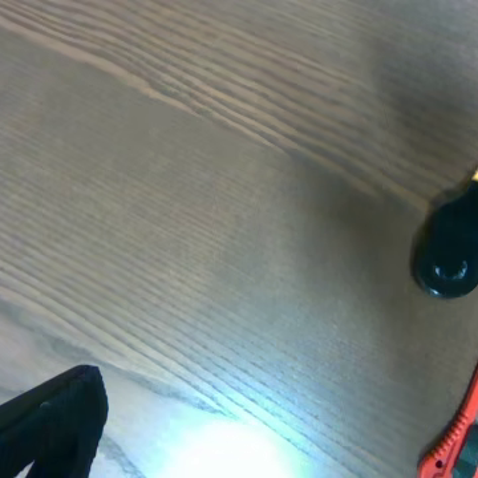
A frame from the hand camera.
(1) Lateral offset, tool tip to the orange box cutter at (458, 458) (centimeters)?
Solution: Right: 10.2 centimetres
(2) How far away does the orange box cutter at (458, 458) sit from the point where this was shot (centimeters)?
Solution: ~27.3 centimetres
